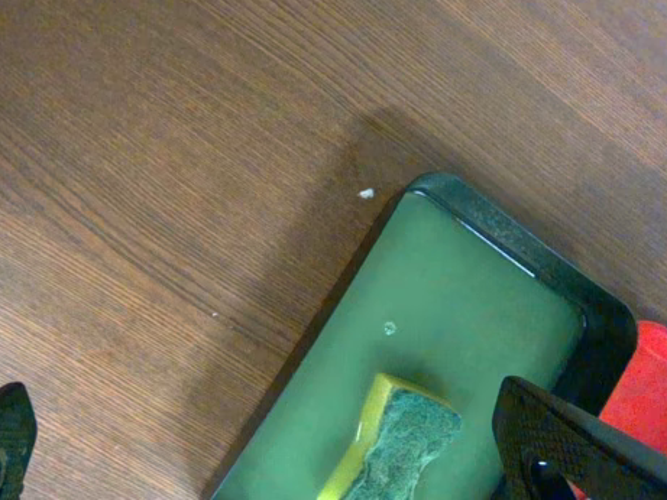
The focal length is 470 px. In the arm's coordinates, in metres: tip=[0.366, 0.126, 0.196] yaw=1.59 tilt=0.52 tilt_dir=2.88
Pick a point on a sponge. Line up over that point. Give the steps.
Sponge: at (408, 421)
Going straight down, the gripper lands at: (214, 308)
Offset right in the image: about 0.119 m
Offset up in the image: about -0.068 m
Image right, in the arm's axes = (cos(yaw), sin(yaw)) = (cos(1.59), sin(1.59)) = (-0.019, 1.000)
Image up, in the arm's axes = (-sin(yaw), cos(yaw)) = (-1.000, -0.019)
Move = offset right * image right + offset up * image up = 0.119 * (-0.019, 1.000) + (-0.068) * (-1.000, -0.019) = (0.066, 0.120) m
New position = tip + move = (0.366, 0.126) + (0.066, 0.120) = (0.432, 0.246) m
Length of the move = sqrt(0.066^2 + 0.120^2) = 0.137 m
Lined up already (within 0.02 m)? 0.137 >= 0.02, so no
